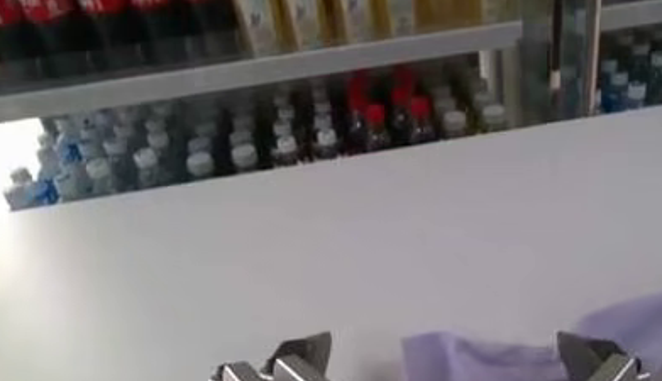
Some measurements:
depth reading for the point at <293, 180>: 14.5 inches.
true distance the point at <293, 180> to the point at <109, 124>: 33.3 inches.
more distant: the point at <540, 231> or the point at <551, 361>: The point at <540, 231>.
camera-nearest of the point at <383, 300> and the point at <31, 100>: The point at <383, 300>.
